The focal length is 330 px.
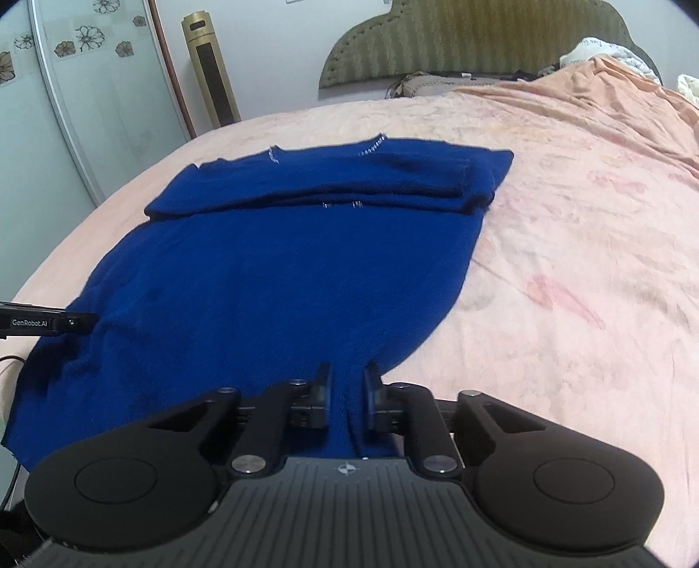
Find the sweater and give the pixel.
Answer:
[280, 280]

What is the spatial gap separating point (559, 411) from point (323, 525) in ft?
0.454

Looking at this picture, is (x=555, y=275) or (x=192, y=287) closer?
(x=555, y=275)

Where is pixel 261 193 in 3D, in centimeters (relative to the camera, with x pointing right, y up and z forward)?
(-9.2, 10.7, 33.8)

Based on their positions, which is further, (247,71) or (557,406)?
(247,71)

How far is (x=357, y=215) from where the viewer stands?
287mm

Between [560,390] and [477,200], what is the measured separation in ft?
0.580

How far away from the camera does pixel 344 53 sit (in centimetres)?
121.6

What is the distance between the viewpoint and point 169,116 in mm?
1311

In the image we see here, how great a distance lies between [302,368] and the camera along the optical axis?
0.510 ft

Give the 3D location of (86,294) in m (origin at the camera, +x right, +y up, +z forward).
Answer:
(-0.267, -0.002, 0.258)

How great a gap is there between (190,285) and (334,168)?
8.24 inches

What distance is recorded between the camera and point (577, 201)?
0.821 ft

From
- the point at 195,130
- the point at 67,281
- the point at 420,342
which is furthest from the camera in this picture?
the point at 195,130

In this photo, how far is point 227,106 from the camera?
1216mm

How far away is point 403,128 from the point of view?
0.482 metres

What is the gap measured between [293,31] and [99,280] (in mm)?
1502

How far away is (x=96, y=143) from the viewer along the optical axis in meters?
0.857
